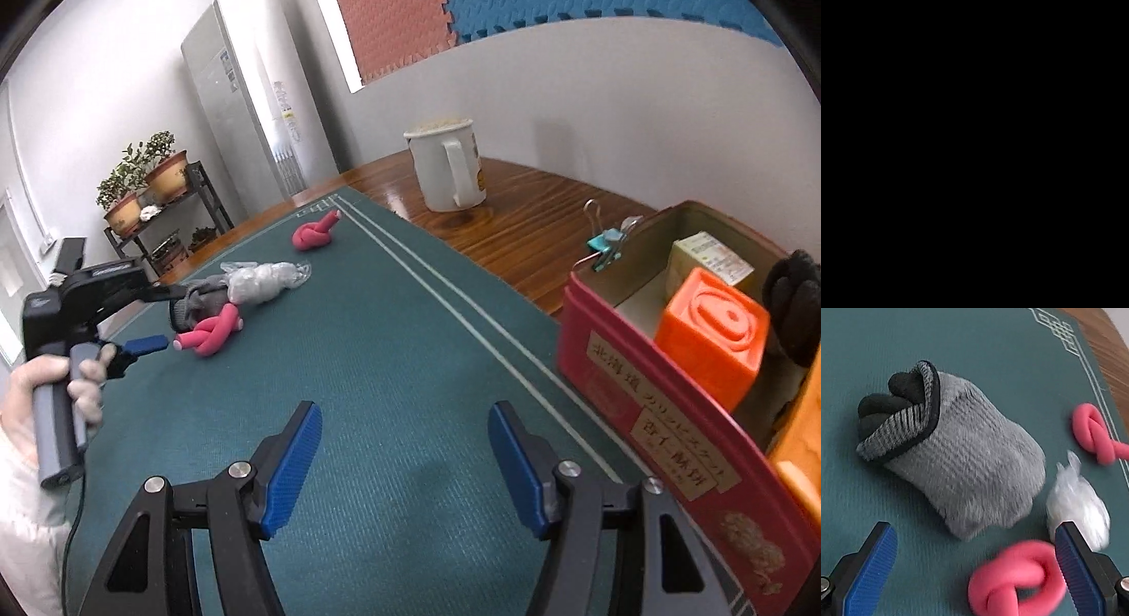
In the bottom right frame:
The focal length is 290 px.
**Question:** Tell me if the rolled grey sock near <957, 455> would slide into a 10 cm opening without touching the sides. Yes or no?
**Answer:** Yes.

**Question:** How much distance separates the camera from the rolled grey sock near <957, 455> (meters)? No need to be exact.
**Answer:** About 0.13 m.

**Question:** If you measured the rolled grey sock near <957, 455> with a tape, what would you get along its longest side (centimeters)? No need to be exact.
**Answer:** About 9 cm.

